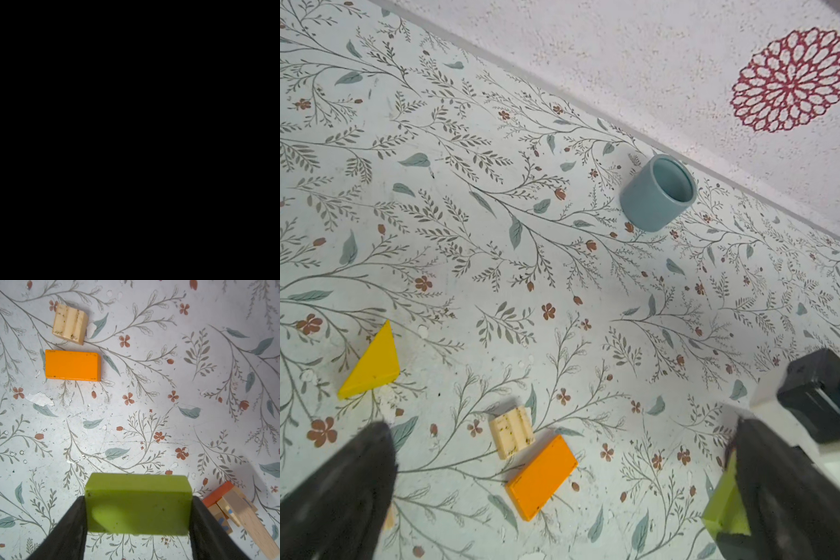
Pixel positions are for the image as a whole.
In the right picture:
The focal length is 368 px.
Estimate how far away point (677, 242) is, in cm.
53.7
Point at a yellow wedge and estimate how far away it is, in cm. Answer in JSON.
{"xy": [373, 362], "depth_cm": 27.4}
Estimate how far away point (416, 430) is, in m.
0.292
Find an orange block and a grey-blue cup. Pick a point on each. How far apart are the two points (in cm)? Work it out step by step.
Orange block: at (542, 476), depth: about 30.4 cm
Grey-blue cup: at (657, 193), depth: about 45.8 cm
Difference across the image: about 26.7 cm
Depth difference = 45.8 - 30.4 = 15.4 cm
Total distance = sqrt(difference across the image^2 + depth difference^2) = sqrt(26.7^2 + 15.4^2) = 30.8 cm
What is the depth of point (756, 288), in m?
0.571
